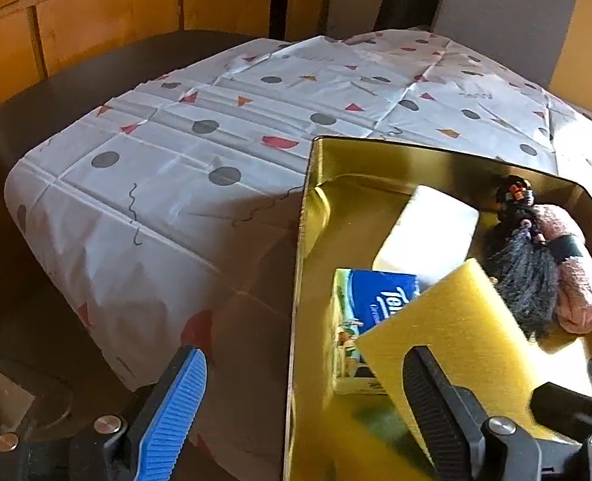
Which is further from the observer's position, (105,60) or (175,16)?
(175,16)

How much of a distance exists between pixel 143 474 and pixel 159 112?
431 millimetres

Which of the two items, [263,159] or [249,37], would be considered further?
[249,37]

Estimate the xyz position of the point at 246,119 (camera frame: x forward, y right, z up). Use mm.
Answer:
(411, -57, 140)

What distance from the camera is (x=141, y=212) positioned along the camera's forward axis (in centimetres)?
29.0

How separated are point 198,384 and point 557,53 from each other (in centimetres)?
111.6

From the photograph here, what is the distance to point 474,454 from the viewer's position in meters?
0.064

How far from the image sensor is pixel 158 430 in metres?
0.076

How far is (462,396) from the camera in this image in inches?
3.28

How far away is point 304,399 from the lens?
0.629 feet

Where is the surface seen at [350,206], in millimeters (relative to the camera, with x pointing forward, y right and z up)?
(310, 45, 28)

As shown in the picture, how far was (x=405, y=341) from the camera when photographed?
152 millimetres

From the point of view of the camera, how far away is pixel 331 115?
43.1 cm

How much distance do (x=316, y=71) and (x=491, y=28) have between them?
0.669 meters

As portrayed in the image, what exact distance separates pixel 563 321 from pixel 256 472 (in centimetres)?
24.0

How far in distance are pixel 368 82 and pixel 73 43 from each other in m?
0.590

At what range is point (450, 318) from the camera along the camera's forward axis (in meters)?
0.150

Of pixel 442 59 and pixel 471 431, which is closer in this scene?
pixel 471 431

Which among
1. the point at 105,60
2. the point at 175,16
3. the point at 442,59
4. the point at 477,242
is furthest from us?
the point at 175,16

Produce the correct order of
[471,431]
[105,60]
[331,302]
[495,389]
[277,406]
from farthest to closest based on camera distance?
[105,60] > [331,302] > [277,406] > [495,389] > [471,431]

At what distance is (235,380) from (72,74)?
644mm

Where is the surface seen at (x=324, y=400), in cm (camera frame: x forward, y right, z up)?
(19.2, 1.6, -8.8)

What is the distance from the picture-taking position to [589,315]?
20.8 centimetres
